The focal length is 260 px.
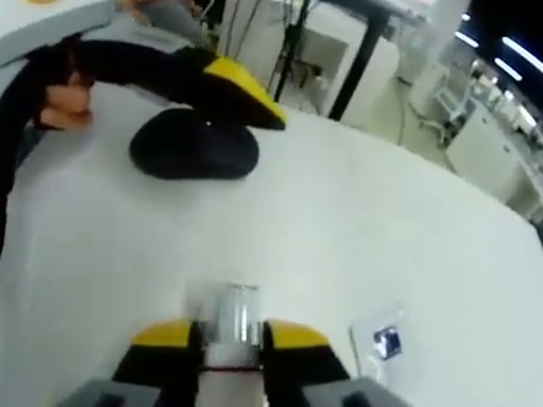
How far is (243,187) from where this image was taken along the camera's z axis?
7.97 inches

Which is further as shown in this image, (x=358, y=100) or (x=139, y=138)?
(x=358, y=100)

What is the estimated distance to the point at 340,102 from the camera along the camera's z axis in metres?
0.600

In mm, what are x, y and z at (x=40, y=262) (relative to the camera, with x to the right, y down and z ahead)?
(-144, 38, 112)

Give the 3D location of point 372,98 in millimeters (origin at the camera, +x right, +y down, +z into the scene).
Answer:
(756, -750, 1676)

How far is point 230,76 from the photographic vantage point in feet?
0.384

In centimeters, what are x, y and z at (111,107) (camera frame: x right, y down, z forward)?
(-16.3, -10.3, 21.9)

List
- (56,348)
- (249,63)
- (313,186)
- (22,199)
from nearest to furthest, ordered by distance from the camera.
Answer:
(56,348), (22,199), (313,186), (249,63)

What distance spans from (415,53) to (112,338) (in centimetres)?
472.9

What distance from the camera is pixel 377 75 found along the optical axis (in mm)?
1528

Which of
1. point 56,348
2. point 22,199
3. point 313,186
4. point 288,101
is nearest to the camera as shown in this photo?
point 56,348

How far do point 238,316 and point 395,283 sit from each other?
0.475 ft

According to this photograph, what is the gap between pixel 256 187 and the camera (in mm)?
207

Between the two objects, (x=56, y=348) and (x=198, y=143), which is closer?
(x=56, y=348)

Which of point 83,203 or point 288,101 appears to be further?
point 288,101

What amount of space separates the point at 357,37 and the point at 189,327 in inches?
70.93

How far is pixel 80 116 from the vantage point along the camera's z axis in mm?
133

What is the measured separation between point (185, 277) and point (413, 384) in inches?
7.41

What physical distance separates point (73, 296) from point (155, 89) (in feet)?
0.422

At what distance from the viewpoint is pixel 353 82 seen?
553 millimetres

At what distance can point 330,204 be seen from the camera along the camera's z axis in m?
0.222

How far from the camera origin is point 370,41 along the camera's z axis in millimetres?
464

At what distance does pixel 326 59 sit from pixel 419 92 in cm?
203.1
